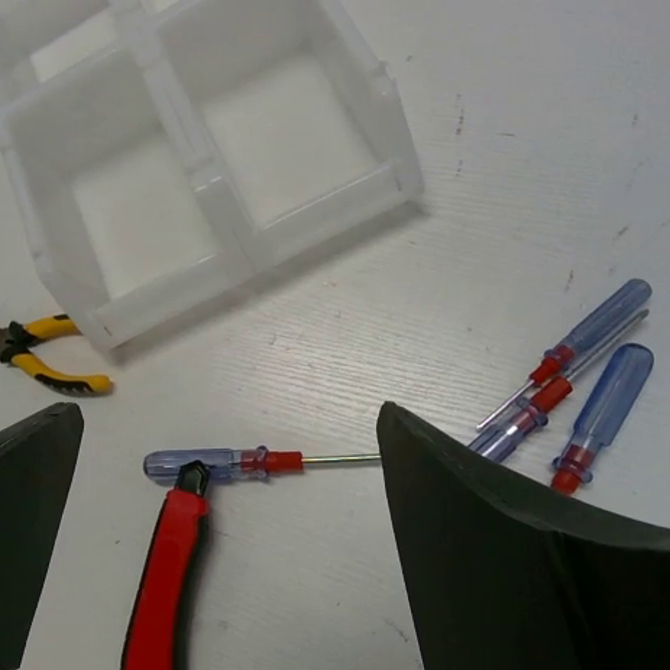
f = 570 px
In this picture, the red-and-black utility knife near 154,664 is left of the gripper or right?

Left.

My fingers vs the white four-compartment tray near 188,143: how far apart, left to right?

Left by 3.4 cm.

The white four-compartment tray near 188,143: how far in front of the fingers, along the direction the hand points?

23.9 cm.

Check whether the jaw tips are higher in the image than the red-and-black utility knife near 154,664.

Yes.

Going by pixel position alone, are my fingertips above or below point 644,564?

Above.

